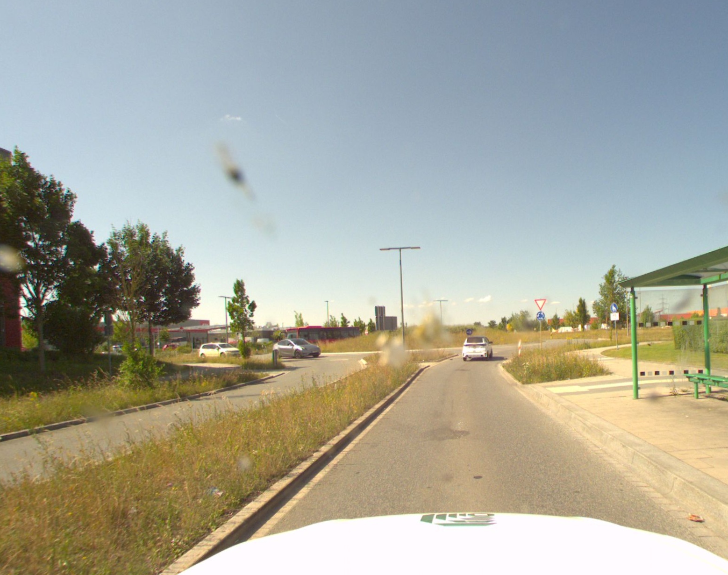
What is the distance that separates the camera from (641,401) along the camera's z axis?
7.67m

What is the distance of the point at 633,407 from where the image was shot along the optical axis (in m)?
7.33

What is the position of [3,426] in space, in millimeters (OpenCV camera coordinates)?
(-7358, 2968, 10943)

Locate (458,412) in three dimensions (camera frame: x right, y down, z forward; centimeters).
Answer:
(205, 262, 922)

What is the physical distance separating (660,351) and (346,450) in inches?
844

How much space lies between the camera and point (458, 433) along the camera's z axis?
23.3ft

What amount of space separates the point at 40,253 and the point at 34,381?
5.10 metres

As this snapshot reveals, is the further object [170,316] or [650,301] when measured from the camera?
[170,316]

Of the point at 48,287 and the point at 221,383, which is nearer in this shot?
the point at 221,383

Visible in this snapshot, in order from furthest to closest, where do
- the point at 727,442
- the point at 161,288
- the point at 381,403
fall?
the point at 161,288
the point at 381,403
the point at 727,442

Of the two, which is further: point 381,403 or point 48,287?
point 48,287

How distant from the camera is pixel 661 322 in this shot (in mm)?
8301

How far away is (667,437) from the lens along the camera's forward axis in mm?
4990

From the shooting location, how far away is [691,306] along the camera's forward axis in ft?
26.8

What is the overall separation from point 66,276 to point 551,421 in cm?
2084

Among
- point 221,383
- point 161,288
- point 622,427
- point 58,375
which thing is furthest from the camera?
point 161,288

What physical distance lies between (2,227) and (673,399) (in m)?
23.7

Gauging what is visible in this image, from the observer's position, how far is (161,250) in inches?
1141

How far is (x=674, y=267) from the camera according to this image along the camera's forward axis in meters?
6.37

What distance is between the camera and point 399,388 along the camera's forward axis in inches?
546

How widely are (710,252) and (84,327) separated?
101ft

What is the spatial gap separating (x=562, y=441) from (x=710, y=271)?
403 centimetres

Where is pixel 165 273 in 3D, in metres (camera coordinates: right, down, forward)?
(-10.65, -0.57, 28.44)
